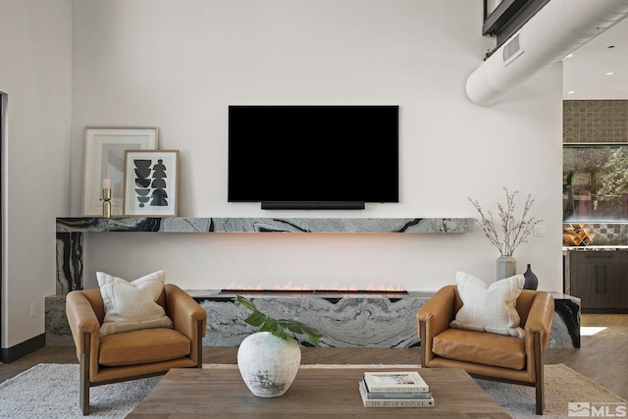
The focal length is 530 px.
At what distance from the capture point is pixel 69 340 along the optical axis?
4871 millimetres

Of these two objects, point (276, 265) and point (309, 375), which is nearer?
point (309, 375)

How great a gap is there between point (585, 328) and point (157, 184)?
474 cm

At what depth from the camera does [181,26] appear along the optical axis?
533 cm

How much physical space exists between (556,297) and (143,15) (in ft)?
15.8

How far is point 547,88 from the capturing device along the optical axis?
5.27 metres

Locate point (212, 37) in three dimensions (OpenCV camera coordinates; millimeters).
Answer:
(-1017, -1719, 5320)

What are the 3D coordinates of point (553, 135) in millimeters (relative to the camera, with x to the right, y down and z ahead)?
(2375, -729, 5262)

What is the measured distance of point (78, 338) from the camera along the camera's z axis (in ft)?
10.3

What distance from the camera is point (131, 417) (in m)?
2.21

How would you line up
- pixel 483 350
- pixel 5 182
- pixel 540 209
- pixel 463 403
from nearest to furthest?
pixel 463 403 → pixel 483 350 → pixel 5 182 → pixel 540 209

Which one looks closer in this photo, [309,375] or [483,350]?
[309,375]

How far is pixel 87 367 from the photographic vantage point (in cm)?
313

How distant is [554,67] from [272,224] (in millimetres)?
3198

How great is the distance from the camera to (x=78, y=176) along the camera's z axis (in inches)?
211

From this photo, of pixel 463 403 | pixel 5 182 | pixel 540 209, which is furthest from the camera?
pixel 540 209

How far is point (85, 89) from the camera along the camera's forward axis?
5352 mm

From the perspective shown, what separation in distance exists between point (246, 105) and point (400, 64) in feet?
5.22

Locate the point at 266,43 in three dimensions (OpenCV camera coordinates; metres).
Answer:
(-0.48, -1.66, 5.31)

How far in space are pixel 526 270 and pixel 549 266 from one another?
0.94 feet

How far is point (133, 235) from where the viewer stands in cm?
535

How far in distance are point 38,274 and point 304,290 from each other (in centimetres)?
245
